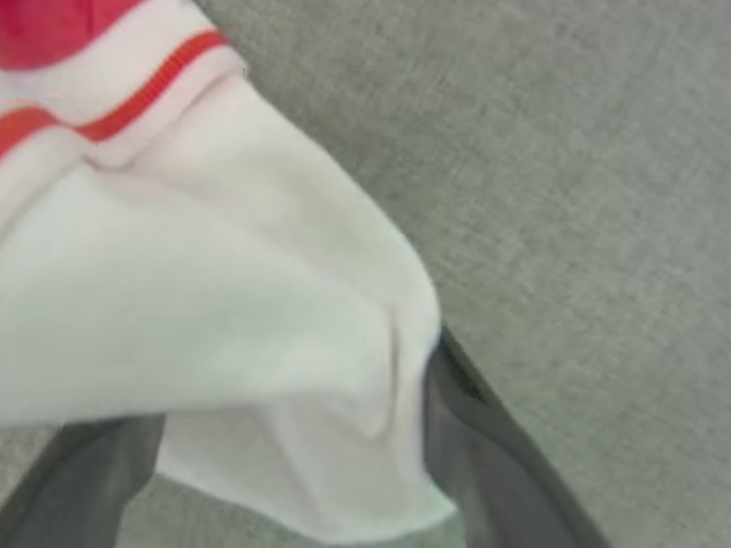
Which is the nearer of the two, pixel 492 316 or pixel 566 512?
pixel 566 512

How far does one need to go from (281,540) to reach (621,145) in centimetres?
10.7

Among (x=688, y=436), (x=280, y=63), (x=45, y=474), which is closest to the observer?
(x=45, y=474)

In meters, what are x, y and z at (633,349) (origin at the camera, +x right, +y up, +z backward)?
(0.059, -0.017, -0.132)

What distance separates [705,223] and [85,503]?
133mm

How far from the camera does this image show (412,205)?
108 millimetres

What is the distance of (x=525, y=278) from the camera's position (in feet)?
0.39

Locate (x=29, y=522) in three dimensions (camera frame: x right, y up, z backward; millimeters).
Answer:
(-40, -30, -60)

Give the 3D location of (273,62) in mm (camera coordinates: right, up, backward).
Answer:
(-16, 36, -95)

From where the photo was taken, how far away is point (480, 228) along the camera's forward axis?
11.4 cm

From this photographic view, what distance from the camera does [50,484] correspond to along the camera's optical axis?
0.07m

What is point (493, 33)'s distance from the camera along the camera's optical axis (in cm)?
10.7

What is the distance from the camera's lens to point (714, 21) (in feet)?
0.40

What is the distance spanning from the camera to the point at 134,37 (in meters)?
0.09

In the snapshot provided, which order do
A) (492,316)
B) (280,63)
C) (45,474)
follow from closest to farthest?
(45,474), (280,63), (492,316)

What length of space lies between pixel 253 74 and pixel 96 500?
0.07 metres

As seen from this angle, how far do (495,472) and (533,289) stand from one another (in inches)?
2.10

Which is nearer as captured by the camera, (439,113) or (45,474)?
(45,474)

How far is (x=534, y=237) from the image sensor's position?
11.8 centimetres

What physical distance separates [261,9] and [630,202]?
83mm

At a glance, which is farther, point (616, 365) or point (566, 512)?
point (616, 365)

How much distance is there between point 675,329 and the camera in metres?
0.14
